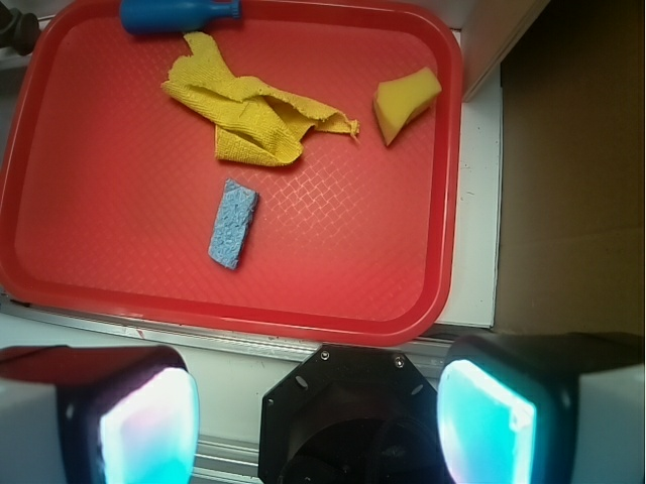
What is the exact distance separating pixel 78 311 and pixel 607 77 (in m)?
0.42

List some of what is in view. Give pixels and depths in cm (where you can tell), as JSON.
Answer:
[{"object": "green sponge", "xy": [406, 102], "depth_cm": 26.5}, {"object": "red tray", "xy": [444, 232], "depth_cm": 27.3}, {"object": "flat blue sponge", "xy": [233, 224], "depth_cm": 27.3}, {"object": "blue bottle", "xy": [177, 13]}, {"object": "crumpled yellow cloth", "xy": [247, 113], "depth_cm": 26.7}]

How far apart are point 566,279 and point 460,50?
0.747 feet

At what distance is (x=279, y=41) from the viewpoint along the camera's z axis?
0.988 ft

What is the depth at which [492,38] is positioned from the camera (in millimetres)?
239

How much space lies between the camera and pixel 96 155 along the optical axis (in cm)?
29.6

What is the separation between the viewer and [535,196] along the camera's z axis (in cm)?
24.3

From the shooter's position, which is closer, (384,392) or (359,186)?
(384,392)

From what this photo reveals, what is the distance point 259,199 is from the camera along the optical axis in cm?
28.9

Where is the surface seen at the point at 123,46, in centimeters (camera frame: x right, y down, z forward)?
(-17.8, -19.4, 30.5)

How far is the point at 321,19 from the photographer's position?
29.8 cm

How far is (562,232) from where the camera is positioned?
21.2 centimetres

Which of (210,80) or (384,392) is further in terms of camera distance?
(210,80)

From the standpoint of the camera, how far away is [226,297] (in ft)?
0.93

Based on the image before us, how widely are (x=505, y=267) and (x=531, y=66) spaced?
0.17 m

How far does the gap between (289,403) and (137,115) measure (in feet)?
0.93

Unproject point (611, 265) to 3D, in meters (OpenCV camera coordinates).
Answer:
(0.170, 0.010, 0.171)
